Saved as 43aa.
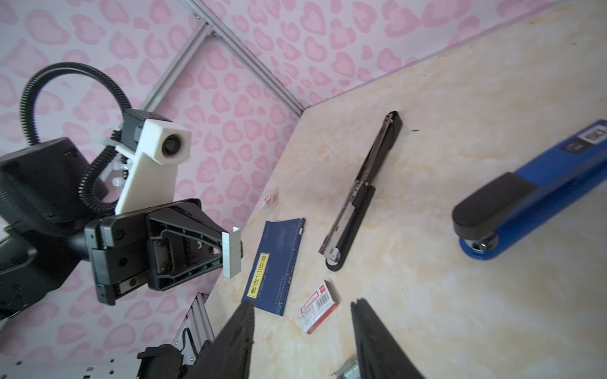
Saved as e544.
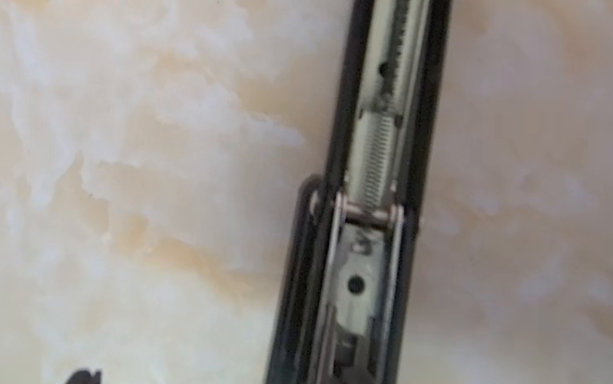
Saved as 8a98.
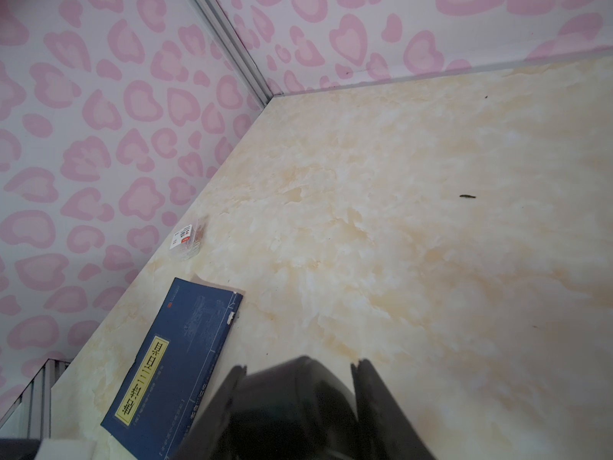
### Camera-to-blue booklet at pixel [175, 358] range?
Around 32 cm

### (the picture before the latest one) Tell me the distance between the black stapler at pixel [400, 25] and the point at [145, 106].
Around 8 cm

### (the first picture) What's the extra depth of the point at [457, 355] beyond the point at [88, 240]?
Around 4 cm

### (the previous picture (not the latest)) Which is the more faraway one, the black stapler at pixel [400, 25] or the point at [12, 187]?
The point at [12, 187]

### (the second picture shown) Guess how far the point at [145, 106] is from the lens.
Around 15 cm

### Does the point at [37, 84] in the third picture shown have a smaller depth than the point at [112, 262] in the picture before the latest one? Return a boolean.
False

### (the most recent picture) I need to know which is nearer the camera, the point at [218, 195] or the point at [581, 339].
The point at [581, 339]

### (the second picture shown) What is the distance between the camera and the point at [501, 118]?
Around 15 cm

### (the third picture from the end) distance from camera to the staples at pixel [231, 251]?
Around 17 cm

